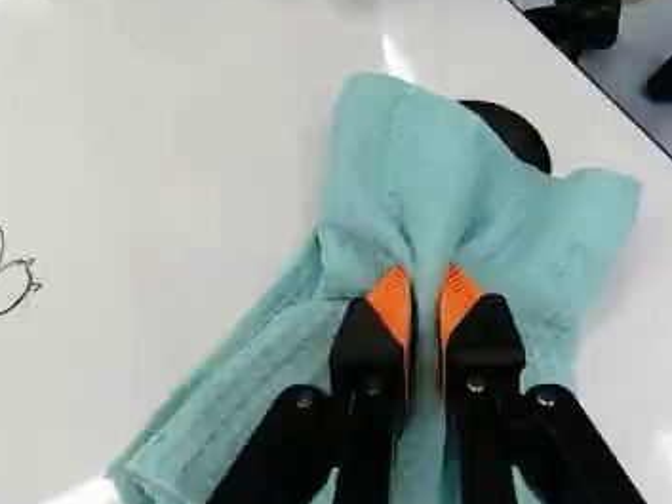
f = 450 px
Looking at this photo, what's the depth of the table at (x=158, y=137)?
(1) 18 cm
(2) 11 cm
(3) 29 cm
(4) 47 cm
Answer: (3) 29 cm
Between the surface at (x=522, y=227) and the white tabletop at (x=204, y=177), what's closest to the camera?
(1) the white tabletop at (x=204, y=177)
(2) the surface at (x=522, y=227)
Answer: (2) the surface at (x=522, y=227)
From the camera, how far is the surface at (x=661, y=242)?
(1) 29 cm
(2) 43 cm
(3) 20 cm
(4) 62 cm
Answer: (3) 20 cm
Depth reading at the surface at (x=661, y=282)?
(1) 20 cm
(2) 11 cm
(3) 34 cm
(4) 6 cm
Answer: (1) 20 cm
